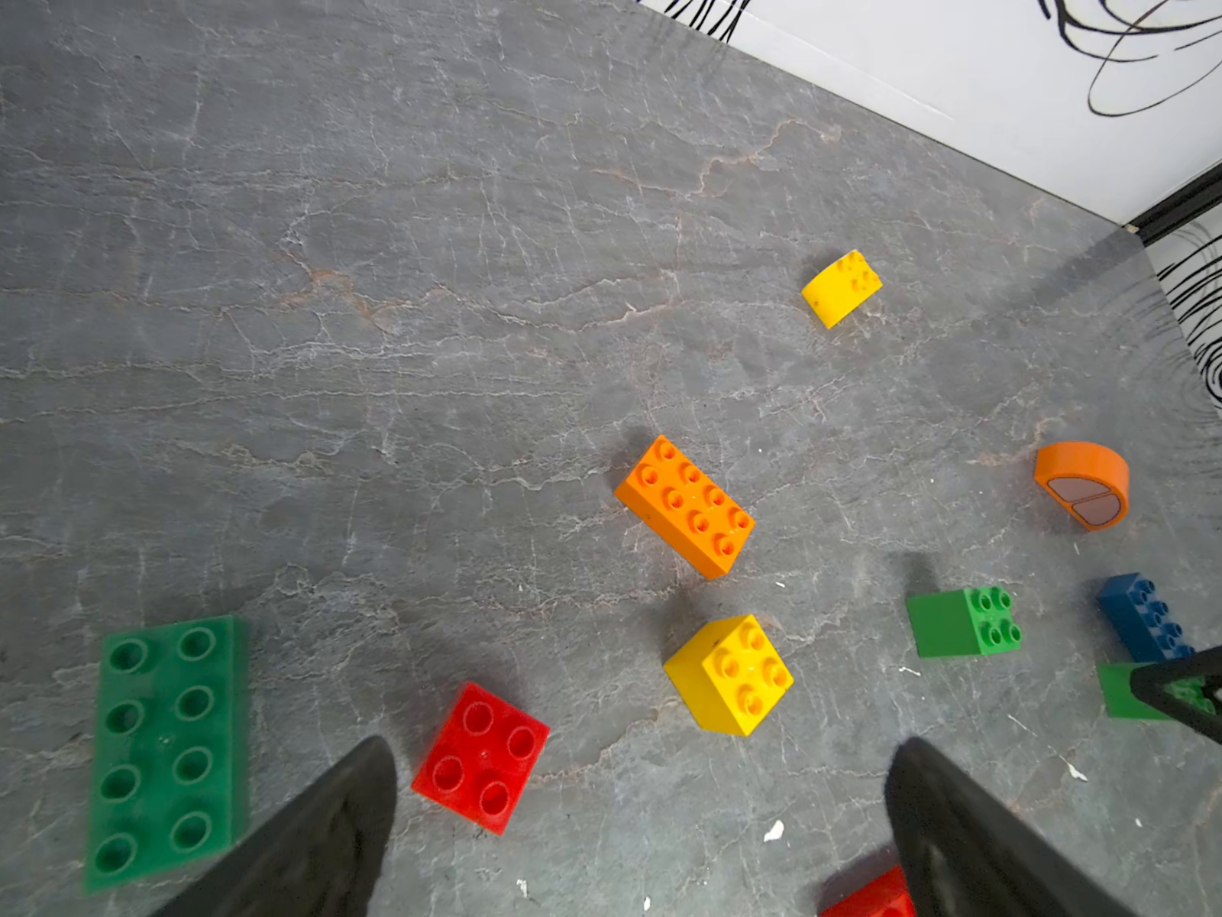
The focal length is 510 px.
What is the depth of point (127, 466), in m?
0.181
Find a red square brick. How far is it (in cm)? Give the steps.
Position in the image: (482, 759)
Edge pixels: (439, 735), (527, 780)
Apparent size = √((527 - 439)² + (780 - 735)²) = 99 px
True size ≈ 3.1 cm
Depth = focal length × true size / apparent size = 510 × 3.1 / 99 = 16.0 cm
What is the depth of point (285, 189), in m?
0.236
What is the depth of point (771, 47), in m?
0.457
